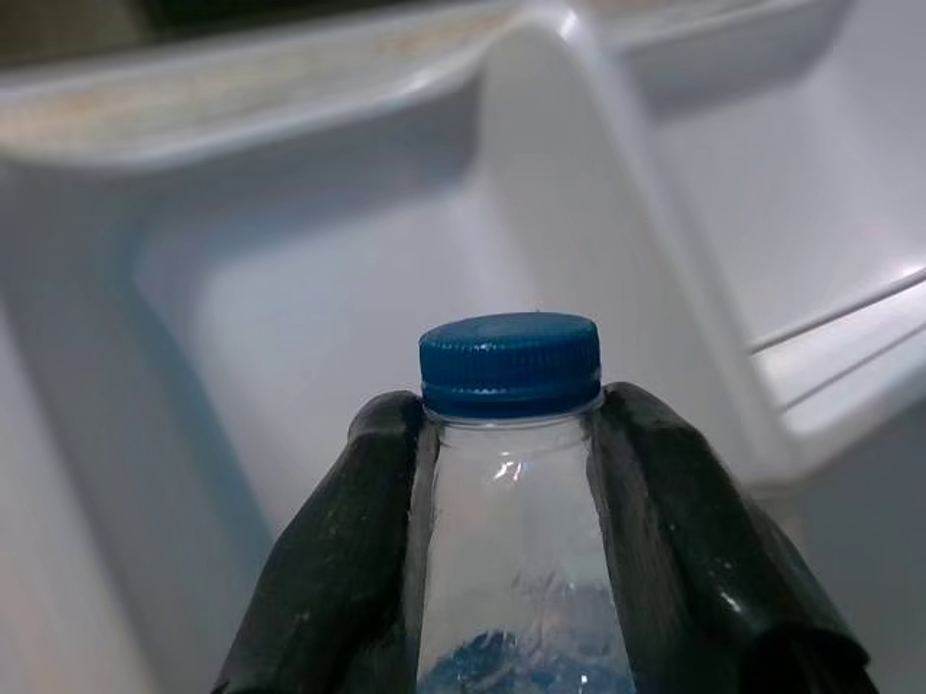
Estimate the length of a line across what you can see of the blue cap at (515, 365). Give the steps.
True span ≈ 2.8 cm
Edge pixels: (419, 370), (600, 361)
Apparent span = √((600 - 419)² + (370 - 361)²) = 181 px
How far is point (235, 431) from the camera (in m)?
0.148
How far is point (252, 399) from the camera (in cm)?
15.1
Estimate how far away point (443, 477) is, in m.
0.086
